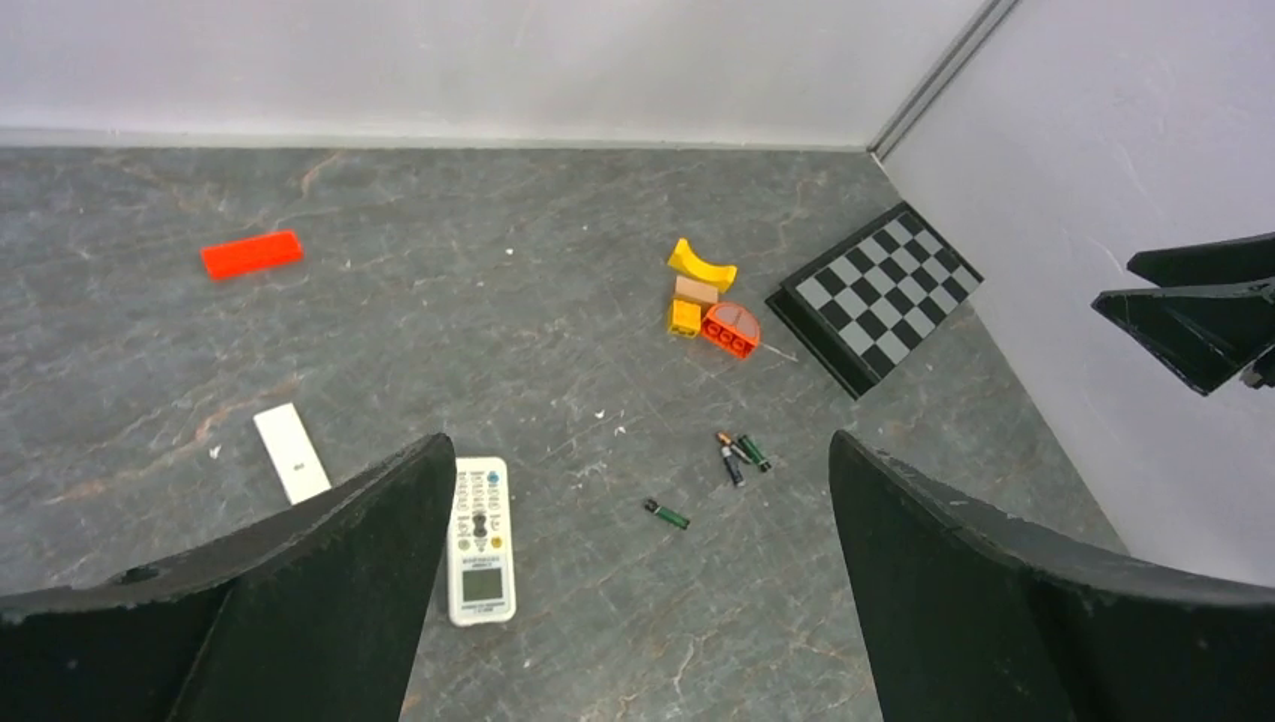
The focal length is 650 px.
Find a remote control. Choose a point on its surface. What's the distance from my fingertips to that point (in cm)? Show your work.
Where the fingertips would meet: at (639, 444), depth ≈ 14.9 cm
Remote control: at (480, 540), depth ≈ 50.5 cm
Forward = object depth − fingertip depth = 50.5 − 14.9 = 35.6 cm
Right of the fingertips ≈ -12.9 cm
Down from the fingertips ≈ 12.0 cm
Straight-line distance = √(forward² + right² + down²) = √(35.6² + (-12.9)² + 12.0²) = 39.7 cm
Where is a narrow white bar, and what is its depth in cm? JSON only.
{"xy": [280, 429], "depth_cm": 49.4}
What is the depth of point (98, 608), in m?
0.054
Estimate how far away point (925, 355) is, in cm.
83.0
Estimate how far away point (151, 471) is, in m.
0.471
